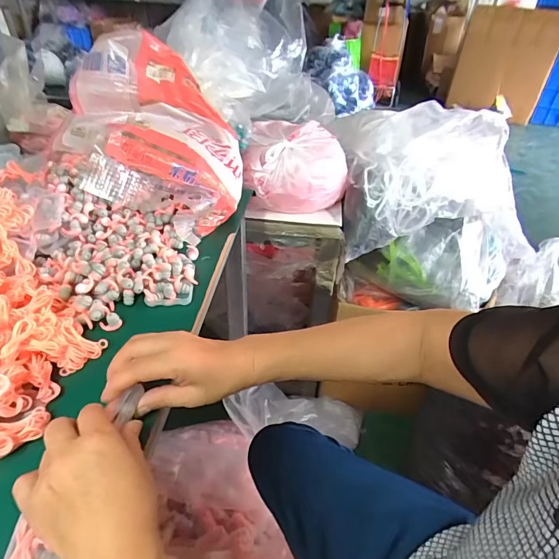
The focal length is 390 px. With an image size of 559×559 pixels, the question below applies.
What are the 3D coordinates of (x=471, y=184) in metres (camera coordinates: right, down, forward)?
(0.541, -0.269, 1.108)

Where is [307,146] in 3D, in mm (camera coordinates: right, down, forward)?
(54, -252, 743)

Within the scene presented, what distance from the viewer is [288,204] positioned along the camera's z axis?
758 mm

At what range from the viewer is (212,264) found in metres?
0.553

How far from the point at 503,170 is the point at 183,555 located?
1223 mm

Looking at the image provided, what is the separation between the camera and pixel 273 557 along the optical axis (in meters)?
0.696

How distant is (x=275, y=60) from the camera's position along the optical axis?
0.891 m

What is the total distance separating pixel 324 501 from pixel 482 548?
0.228 m

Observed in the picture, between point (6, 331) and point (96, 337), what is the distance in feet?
0.266

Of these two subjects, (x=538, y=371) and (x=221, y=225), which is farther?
(x=221, y=225)

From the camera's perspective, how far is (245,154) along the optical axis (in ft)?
2.505

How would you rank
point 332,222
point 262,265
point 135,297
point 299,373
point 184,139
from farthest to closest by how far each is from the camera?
point 262,265 > point 332,222 > point 184,139 > point 135,297 > point 299,373

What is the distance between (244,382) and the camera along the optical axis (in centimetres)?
36.7

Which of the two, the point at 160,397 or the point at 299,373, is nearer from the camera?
the point at 160,397

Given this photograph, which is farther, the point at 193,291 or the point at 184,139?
the point at 184,139

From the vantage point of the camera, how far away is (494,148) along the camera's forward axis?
1.083 m

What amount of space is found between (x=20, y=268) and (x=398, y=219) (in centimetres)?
65.0

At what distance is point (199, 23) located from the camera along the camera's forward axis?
2.848ft

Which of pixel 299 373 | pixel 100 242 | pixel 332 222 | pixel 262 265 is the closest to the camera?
pixel 299 373

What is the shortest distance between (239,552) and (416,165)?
80.3 cm

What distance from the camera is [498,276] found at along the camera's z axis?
937 millimetres

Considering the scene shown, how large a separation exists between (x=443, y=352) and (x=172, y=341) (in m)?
0.258

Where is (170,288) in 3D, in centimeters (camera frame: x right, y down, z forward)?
(-13.1, 1.0, 47.3)
